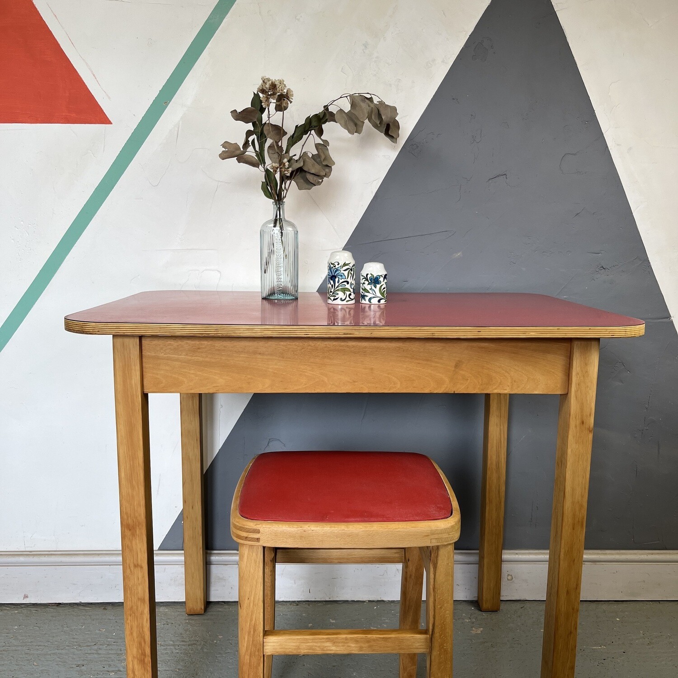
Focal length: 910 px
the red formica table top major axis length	0.96 metres
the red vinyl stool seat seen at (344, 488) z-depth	1.51 metres
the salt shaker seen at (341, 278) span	0.10 metres
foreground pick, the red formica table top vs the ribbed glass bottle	the red formica table top
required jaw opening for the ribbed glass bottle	0.07 metres
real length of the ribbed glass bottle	0.19 metres
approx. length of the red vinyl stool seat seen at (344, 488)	0.34 metres
